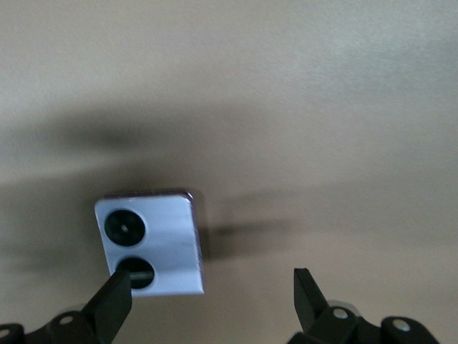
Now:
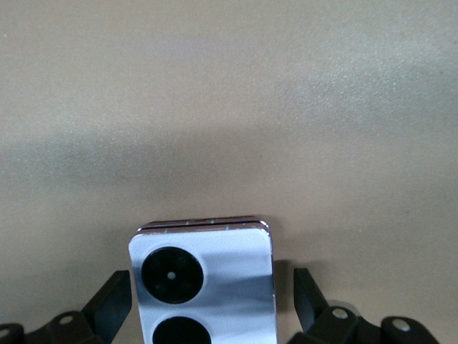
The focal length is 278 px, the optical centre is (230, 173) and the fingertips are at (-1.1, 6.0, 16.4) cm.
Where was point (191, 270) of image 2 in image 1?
[137, 225]
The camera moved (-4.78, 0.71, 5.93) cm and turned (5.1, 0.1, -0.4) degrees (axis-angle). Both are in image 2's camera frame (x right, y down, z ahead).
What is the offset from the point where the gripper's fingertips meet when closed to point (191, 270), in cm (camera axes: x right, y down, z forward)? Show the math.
Match in image 1: (137, 225)
Lens distortion: small
Corrected for the turn = (137, 225) rotated by (-5.1, -0.1, 0.4) degrees = (134, 250)
Disparity in x = 134 - 191 = -57 px
Pixels from centre = 134 - 230 = -96 px
Depth = (focal length * move right - pixels from centre * move ahead) / disparity = (278 * (-4.78) - (-96) * 5.93) / (-57) = (-1328.84 - (-569.28)) / (-57) = -759.56 / (-57) = 13.3 cm
Right of the camera = (x - centre x) * depth / focal length = (191 - 230) * 13.3 / 278 = -1.9 cm
Down from the camera = (y - centre y) * depth / focal length = (270 - 173) * 13.3 / 278 = 4.6 cm
From the fingertips = (right, down, depth) - fingertips = (-1.9, 4.6, 13.3) - (-1.1, 6.0, 16.4) = (-0.8, -1.4, -3.1) cm
If I closed now, would that point be between the fingertips? maybe
